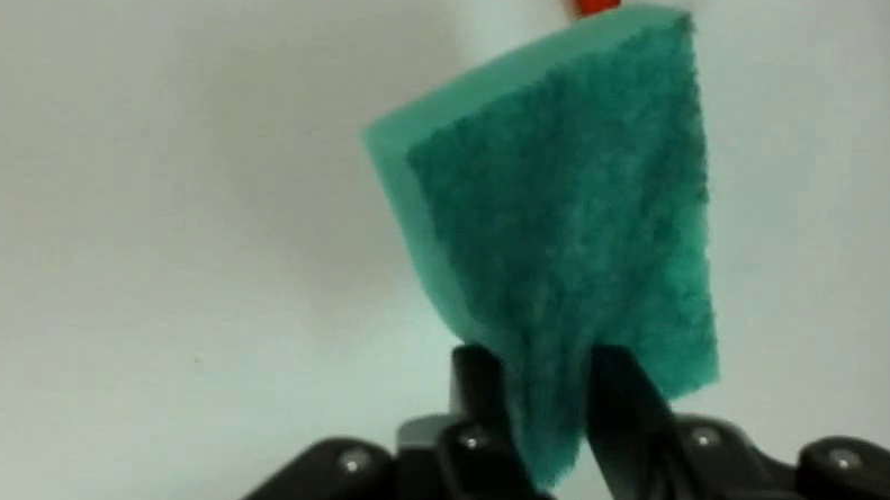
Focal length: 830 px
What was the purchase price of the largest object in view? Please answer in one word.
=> Unknown
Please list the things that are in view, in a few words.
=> Green sponge, black gripper fingers, partial red-orange object, pale surface
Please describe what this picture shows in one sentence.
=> A black gripper is pinching a green sponge with a darker, rough-textured face above a pale surface, with a small part of a red-orange object visible at the top edge.
What distance separates the sponge located at (565, 186) from the camera? Tell me briefly.
=> Roughly 14.9 centimeters.
